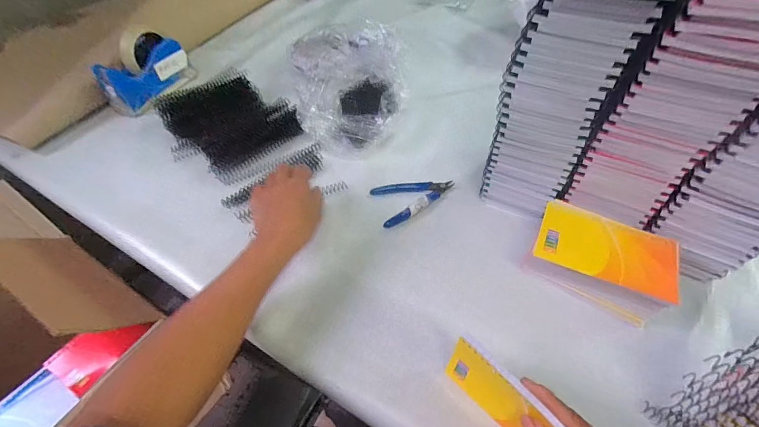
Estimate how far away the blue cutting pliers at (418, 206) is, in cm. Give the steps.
Opposite edges: (369, 193), (454, 183)
True span parallel to the image plane ≈ 12.0 cm
Span in pixels = sqrt((454 - 369)^2 + (193 - 183)^2) = 86 px
Focal length ≈ 360 px
Depth = focal length * true span / span in pixels = 360 * 12.0 / 86 = 50.2 cm
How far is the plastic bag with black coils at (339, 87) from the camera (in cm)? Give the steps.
Opposite edges: (346, 25), (346, 152)
True span parallel to the image plane ≈ 22.2 cm
Span in pixels = 152 - 25 = 127 px
Depth = focal length * true span / span in pixels = 360 * 22.2 / 127 = 62.9 cm
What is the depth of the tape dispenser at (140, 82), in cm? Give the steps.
Opposite edges: (104, 94), (179, 43)
True span parallel to the image plane ≈ 16.6 cm
Span in pixels = sqrt((179 - 104)^2 + (94 - 43)^2) = 91 px
Depth = focal length * true span / span in pixels = 360 * 16.6 / 91 = 65.7 cm
